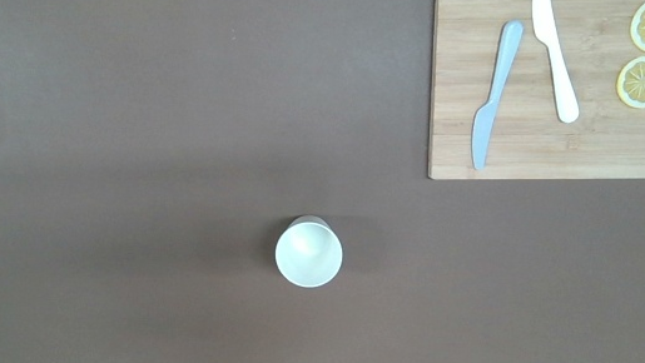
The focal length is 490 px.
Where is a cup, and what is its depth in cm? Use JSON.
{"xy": [308, 253], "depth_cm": 60.0}
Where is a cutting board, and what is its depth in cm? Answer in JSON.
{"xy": [615, 140], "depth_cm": 58.2}
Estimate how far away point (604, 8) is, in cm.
55.2
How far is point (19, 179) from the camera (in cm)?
63.1
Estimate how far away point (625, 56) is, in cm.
56.2
